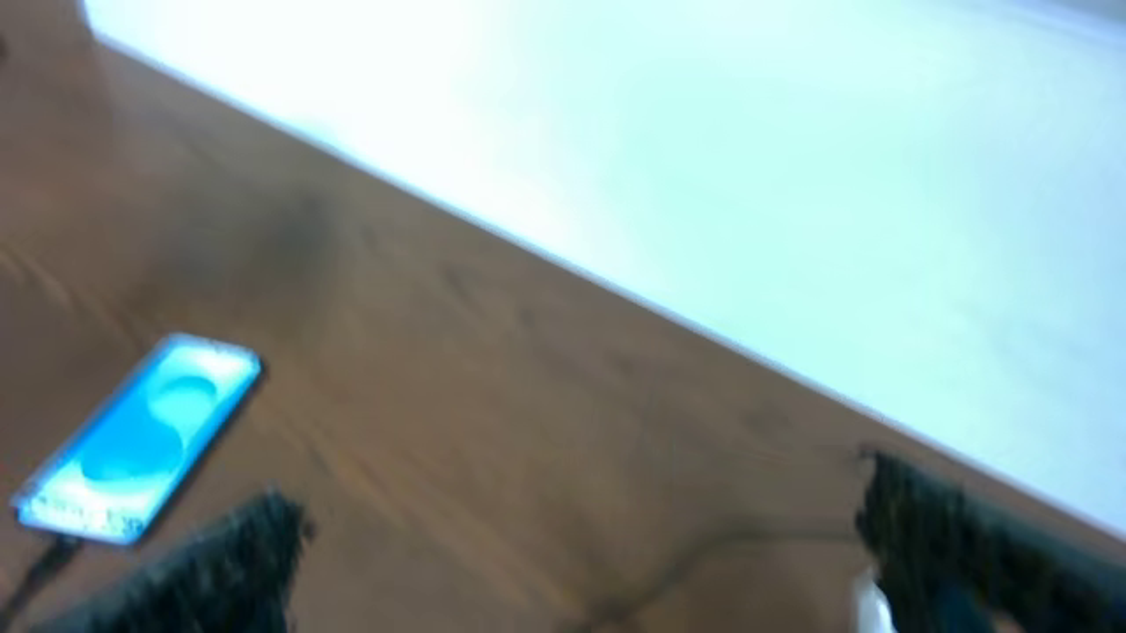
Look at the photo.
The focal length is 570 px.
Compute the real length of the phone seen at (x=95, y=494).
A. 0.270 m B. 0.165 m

B

